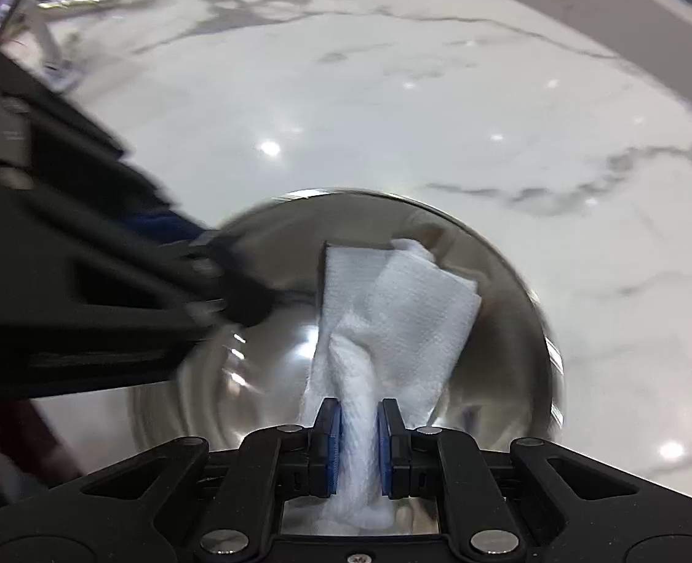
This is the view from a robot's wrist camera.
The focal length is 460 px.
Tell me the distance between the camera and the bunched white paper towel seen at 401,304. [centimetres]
Maybe 14.4 centimetres.
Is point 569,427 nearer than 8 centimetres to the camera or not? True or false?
False.
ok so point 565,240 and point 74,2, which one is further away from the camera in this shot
It's point 74,2.
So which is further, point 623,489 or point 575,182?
Farther: point 575,182
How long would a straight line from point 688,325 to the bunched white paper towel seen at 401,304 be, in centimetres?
~21.3 centimetres
